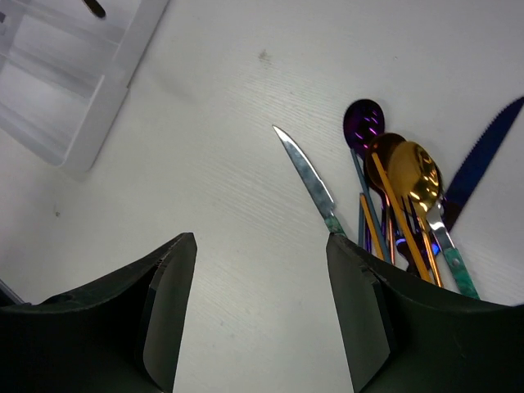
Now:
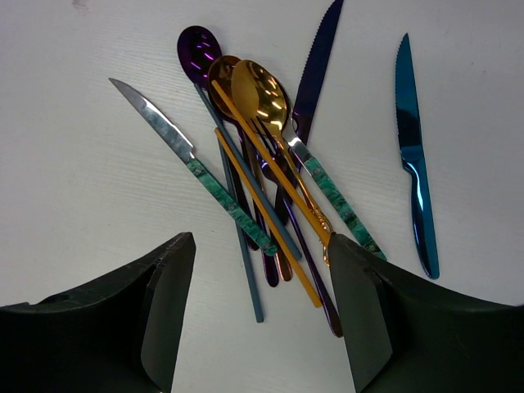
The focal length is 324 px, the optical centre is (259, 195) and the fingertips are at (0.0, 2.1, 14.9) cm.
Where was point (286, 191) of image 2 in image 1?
[417, 270]
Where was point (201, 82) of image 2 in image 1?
[358, 149]
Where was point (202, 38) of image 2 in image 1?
[373, 113]
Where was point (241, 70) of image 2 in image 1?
[405, 151]
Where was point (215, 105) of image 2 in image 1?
[367, 173]
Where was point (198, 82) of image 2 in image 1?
[355, 148]
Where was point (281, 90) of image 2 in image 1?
[438, 177]
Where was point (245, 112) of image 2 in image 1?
[397, 189]
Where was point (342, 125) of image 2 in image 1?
[494, 223]
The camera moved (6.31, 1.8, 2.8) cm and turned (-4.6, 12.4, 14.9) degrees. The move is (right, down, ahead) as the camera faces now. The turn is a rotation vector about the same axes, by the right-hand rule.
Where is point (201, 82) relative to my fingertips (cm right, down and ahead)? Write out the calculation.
Same point in image 1: (358, 149)
Lens distortion: small
Corrected for the turn = (358, 149) rotated by (4.6, -12.4, -14.9) degrees = (269, 110)
Parallax in x = 269 - 201 = 68 px
Pixels from centre = 269 - 259 = 10 px
Depth = (focal length * move right - pixels from centre * move ahead) / parallax = (324 * 6.31 - 10 * 2.8) / 68 = (2044.44 - 28) / 68 = 2016.44 / 68 = 29.7 cm
Right of the camera = (x - centre x) * depth / focal length = (201 - 259) * 29.7 / 324 = -5.3 cm
Down from the camera = (y - centre y) * depth / focal length = (82 - 195) * 29.7 / 324 = -10.4 cm
Offset = (right, down, depth) - fingertips = (-5.3, -10.4, 29.7) - (0.0, 2.1, 14.9) = (-5.3, -12.5, 14.8) cm
Between the fingers? no
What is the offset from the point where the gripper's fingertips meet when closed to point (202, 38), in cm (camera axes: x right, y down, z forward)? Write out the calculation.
Same point in image 1: (373, 113)
Lens distortion: small
Corrected for the turn = (373, 113) rotated by (4.6, -12.4, -14.9) degrees = (274, 72)
Parallax in x = 274 - 202 = 72 px
Pixels from centre = 274 - 259 = 15 px
Depth = (focal length * move right - pixels from centre * move ahead) / parallax = (324 * 6.31 - 15 * 2.8) / 72 = (2044.44 - 42) / 72 = 2002.44 / 72 = 27.8 cm
Right of the camera = (x - centre x) * depth / focal length = (202 - 259) * 27.8 / 324 = -4.9 cm
Down from the camera = (y - centre y) * depth / focal length = (38 - 195) * 27.8 / 324 = -13.5 cm
Offset = (right, down, depth) - fingertips = (-4.9, -13.5, 27.8) - (0.0, 2.1, 14.9) = (-4.9, -15.6, 12.9) cm
Between the fingers? no
